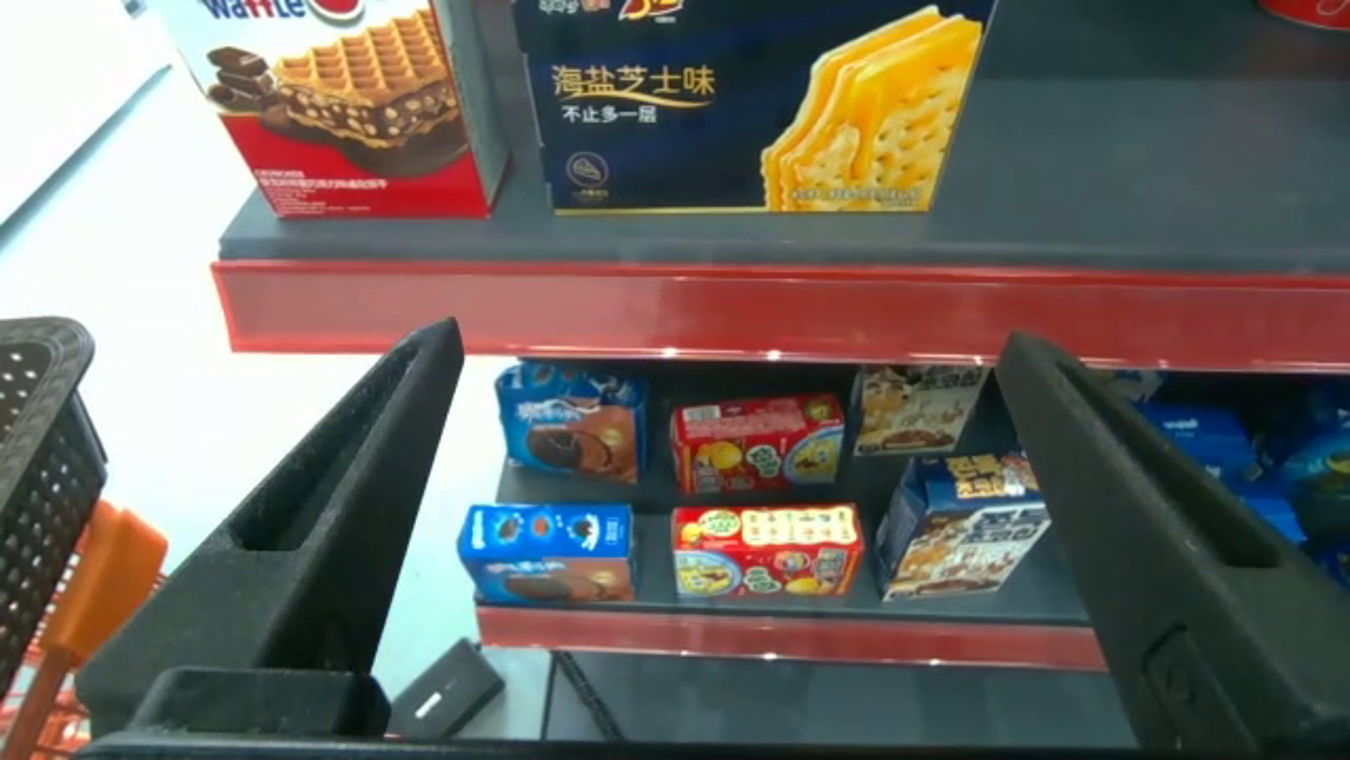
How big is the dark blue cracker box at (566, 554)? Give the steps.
Actual size ≈ 12.5 cm
Opposite edges: (460, 554), (631, 554)
Size in the image = 631 − 460 = 171 px
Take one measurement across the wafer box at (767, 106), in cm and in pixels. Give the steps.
Actual size ≈ 14.9 cm
Opposite edges: (536, 106), (960, 106)
Size in the image = 960 − 536 = 424 px
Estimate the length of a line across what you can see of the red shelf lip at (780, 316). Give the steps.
Actual size ≈ 3.7 cm
Opposite edges: (780, 357), (782, 266)
Size in the image = √((782 − 780)² + (357 − 266)²) = 91 px
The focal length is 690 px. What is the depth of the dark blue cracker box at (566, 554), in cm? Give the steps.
Depth = focal length × actual size ÷ size in the image = 690 × 12.5 ÷ 171 = 50.4 cm
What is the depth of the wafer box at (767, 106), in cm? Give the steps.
Depth = focal length × actual size ÷ size in the image = 690 × 14.9 ÷ 424 = 24.2 cm
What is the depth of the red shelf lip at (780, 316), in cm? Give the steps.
Depth = focal length × actual size ÷ size in the image = 690 × 3.7 ÷ 91 = 28.1 cm
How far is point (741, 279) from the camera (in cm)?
26.2
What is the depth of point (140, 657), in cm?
6.7
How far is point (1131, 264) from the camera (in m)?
0.259
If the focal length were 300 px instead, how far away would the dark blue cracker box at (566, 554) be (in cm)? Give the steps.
Depth = focal length × actual size ÷ size in the image = 300 × 12.5 ÷ 171 = 21.9 cm
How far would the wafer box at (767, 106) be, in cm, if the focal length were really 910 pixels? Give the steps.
Depth = focal length × actual size ÷ size in the image = 910 × 14.9 ÷ 424 = 32.0 cm
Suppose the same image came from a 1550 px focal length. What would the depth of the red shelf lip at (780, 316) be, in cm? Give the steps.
Depth = focal length × actual size ÷ size in the image = 1550 × 3.7 ÷ 91 = 63.0 cm
